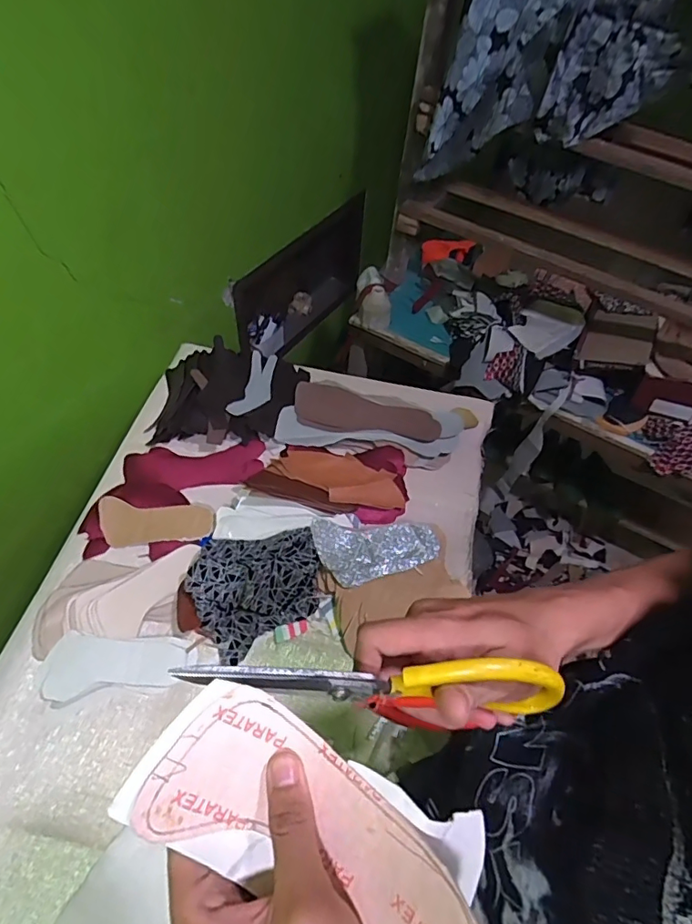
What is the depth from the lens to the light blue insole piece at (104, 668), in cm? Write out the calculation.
Edges: (39, 673), (194, 645)
Real span across the view ≈ 20.5 cm
Span in pixels = sqrt((194 - 39)^2 + (673 - 645)^2) = 158 px
Focal length ≈ 510 px
Distance = focal length * real span / span in pixels = 510 * 20.5 / 158 = 66.2 cm
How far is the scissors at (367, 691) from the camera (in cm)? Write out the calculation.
Edges: (177, 678), (552, 668)
Real span across the view ≈ 19.7 cm
Span in pixels = sqrt((552 - 177)^2 + (678 - 668)^2) = 375 px
Distance = focal length * real span / span in pixels = 510 * 19.7 / 375 = 26.8 cm
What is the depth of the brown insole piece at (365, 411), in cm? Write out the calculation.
Edges: (294, 399), (441, 434)
Real span across the view ≈ 26.5 cm
Span in pixels = sqrt((441 - 294)^2 + (434 - 399)^2) = 151 px
Distance = focal length * real span / span in pixels = 510 * 26.5 / 151 = 89.5 cm
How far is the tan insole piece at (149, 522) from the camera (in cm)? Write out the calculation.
Edges: (98, 517), (214, 528)
Real span across the view ≈ 17.7 cm
Span in pixels = sqrt((214 - 98)^2 + (528 - 517)^2) = 117 px
Distance = focal length * real span / span in pixels = 510 * 17.7 / 117 = 77.2 cm
